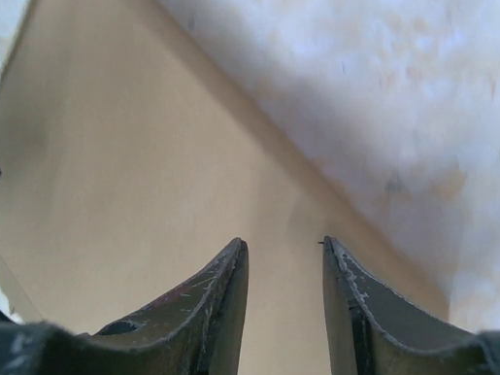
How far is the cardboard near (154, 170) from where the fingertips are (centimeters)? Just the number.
8.7
